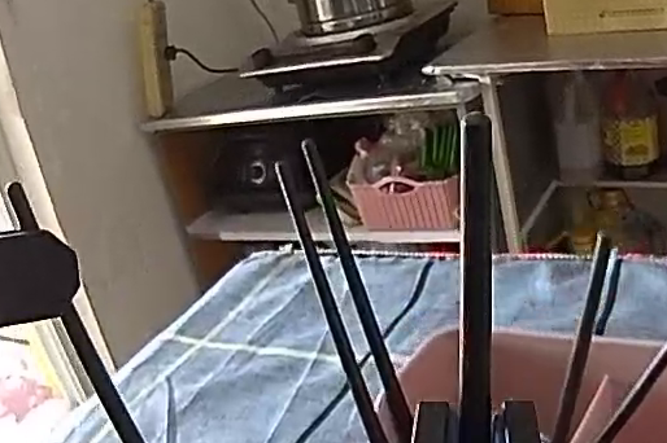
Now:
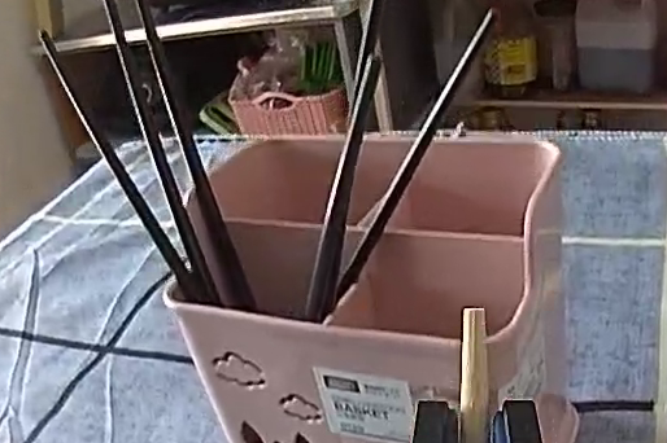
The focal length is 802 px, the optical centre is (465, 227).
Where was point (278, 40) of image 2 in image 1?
[398, 123]
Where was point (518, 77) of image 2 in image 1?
[640, 157]
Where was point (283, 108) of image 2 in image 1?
[404, 193]
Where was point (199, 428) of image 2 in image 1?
out of view
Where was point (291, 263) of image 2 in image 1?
out of view
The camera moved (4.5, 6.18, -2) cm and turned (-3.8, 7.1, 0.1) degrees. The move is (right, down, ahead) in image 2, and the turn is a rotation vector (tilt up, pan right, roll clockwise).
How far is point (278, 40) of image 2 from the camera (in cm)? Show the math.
Match in image 1: (398, 123)
Lens distortion: too large to triangulate
Depth ~ 144.4 cm
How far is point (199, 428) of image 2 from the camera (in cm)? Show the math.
Match in image 1: out of view, so can't triangulate
Depth ~ 39.3 cm
